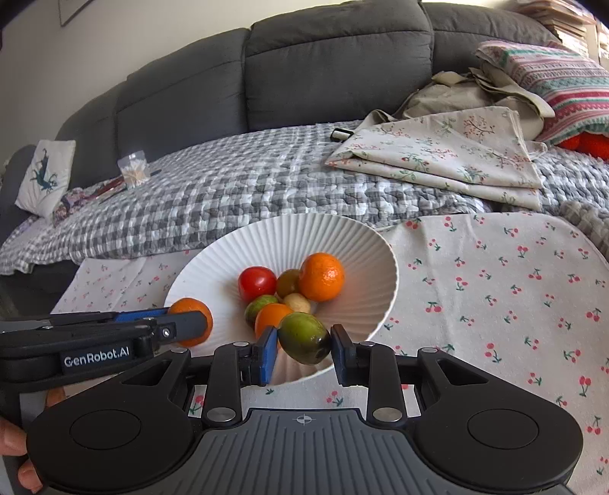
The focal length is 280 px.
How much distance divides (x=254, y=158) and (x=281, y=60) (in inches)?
18.54

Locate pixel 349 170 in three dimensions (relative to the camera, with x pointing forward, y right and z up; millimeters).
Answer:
(379, 61, 129)

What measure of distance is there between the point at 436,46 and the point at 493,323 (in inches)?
31.94

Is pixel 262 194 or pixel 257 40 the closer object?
pixel 262 194

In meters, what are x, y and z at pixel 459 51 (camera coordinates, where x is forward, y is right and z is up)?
(0.560, 0.445, 0.612)

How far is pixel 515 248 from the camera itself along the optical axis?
0.805 feet

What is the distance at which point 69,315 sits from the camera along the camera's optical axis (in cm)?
15.4

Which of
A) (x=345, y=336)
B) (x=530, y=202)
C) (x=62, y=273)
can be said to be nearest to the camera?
(x=345, y=336)

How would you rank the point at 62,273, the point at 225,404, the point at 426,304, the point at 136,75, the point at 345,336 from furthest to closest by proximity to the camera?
the point at 136,75 > the point at 62,273 > the point at 426,304 > the point at 345,336 > the point at 225,404

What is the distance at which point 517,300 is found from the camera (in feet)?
0.670

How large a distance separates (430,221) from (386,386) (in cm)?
26.7

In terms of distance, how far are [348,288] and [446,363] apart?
0.558 ft

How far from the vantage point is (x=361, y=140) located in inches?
16.97

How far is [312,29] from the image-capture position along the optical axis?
0.641 meters

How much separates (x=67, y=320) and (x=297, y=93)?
777mm

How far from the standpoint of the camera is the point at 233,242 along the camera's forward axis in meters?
0.320

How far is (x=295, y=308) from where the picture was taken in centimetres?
23.5

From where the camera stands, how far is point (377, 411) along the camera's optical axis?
0.058 metres

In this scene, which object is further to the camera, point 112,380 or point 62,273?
point 62,273

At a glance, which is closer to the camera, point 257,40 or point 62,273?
point 62,273

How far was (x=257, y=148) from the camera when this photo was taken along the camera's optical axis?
59.6cm

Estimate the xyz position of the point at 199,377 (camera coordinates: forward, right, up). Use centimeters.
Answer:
(8.4, -3.5, -3.8)

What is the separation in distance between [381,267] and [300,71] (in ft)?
2.354
